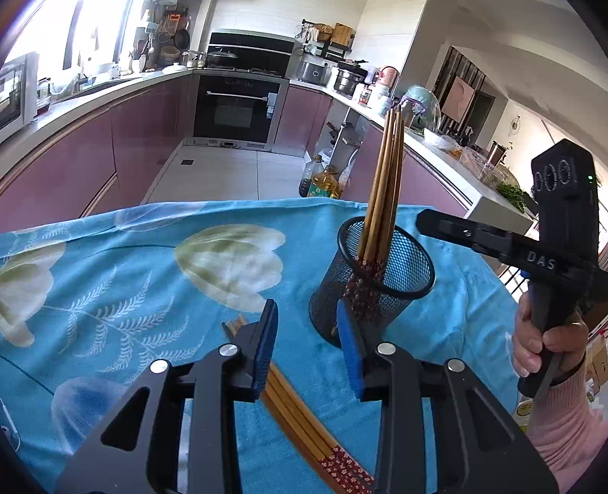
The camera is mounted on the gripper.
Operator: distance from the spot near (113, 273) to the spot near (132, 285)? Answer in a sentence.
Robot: The distance is about 3.0 centimeters.
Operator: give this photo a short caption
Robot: gathering chopsticks in a kitchen
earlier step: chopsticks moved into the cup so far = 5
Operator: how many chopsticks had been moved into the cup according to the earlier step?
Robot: 5 chopsticks had been moved into the cup.
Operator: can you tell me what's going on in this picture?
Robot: a black gripper reaches over a blue leaf-patterned cloth toward some chopsticks, with more of them in a tilted mesh cup and a hand holding another black device on the right, all in a kitchen.
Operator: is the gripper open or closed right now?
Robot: it's open
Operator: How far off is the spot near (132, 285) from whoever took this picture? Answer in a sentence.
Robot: The spot near (132, 285) sits about 18.9 centimeters away.
